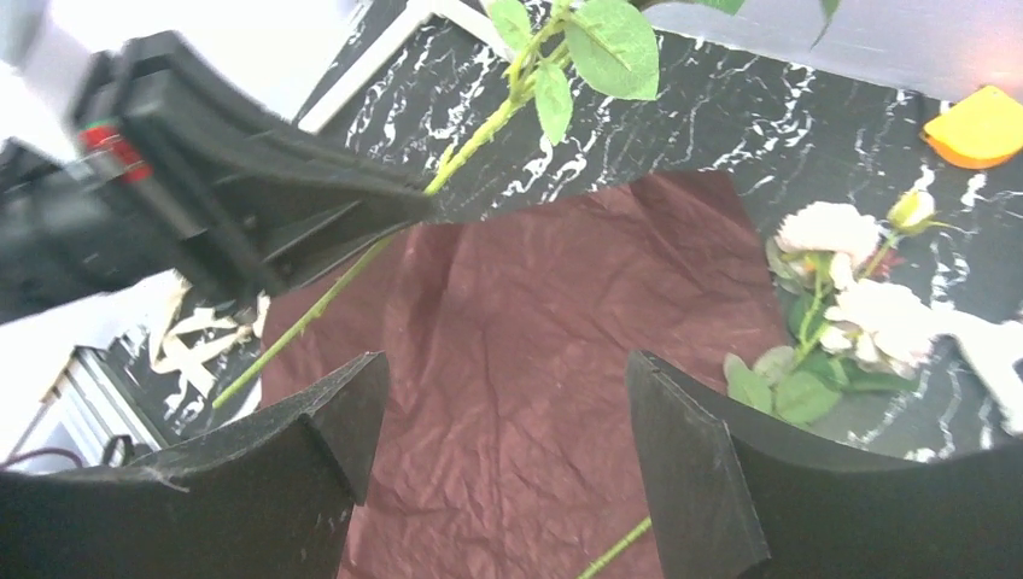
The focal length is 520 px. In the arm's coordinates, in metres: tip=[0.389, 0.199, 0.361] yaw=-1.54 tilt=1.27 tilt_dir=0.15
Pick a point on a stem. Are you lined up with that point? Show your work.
Stem: at (633, 533)
Going straight down, the gripper lands at: (642, 451)
Offset right in the image ≈ -0.012 m
Offset up in the image ≈ -0.065 m
Image right, in the arm's axes = (cos(yaw), sin(yaw)) = (cos(-1.54), sin(-1.54)) = (0.031, -1.000)
Image up, in the arm's axes = (-sin(yaw), cos(yaw)) = (1.000, 0.031)
Move = offset right * image right + offset up * image up = -0.012 * (0.031, -1.000) + (-0.065) * (1.000, 0.031) = (-0.065, 0.010) m
New position = tip + move = (0.389, 0.199) + (-0.065, 0.010) = (0.324, 0.209) m
Distance to move = sqrt((-0.065)^2 + 0.010^2) = 0.066 m
Lined up (within 0.02 m)? 0.066 >= 0.02, so no
